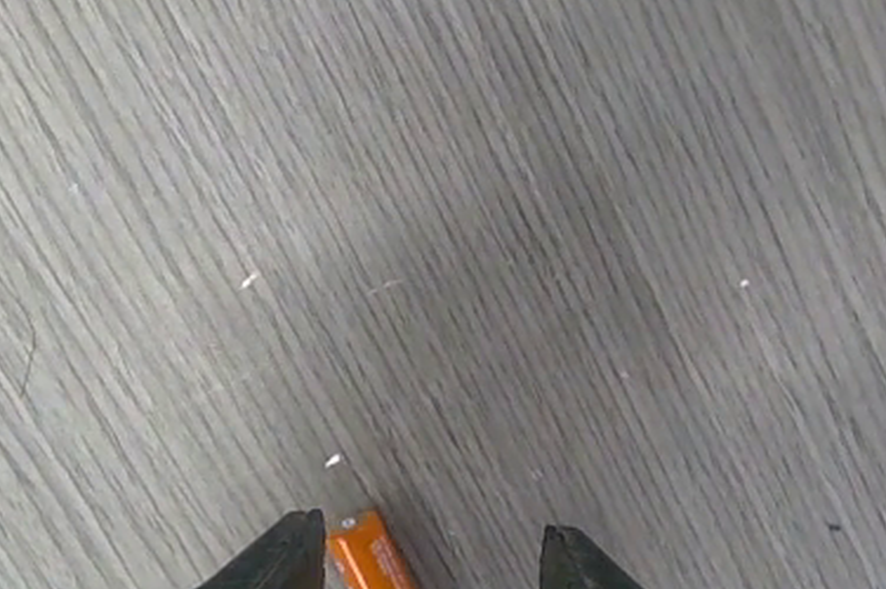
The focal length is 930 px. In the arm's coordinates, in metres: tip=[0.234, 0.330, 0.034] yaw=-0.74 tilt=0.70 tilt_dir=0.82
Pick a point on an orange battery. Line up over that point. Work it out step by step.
Orange battery: pixel (373, 566)
Where the gripper would land: (429, 507)
Error right in the image ≈ -0.010 m
Error up in the image ≈ -0.009 m
Image right, in the arm's axes = (cos(yaw), sin(yaw)) = (cos(-0.74), sin(-0.74)) = (0.738, -0.674)
Image up, in the arm's axes = (-sin(yaw), cos(yaw)) = (0.674, 0.738)
Move = error right · image right + error up · image up = -0.010 · (0.738, -0.674) + (-0.009) · (0.674, 0.738) = (-0.013, 0.000) m
Goal = tip + move = (0.234, 0.330) + (-0.013, 0.000) = (0.221, 0.330) m
Length of the move = √((-0.013)² + 0.000²) = 0.013 m
Lined up before the move (within 0.02 m)? 0.013 < 0.02, so yes
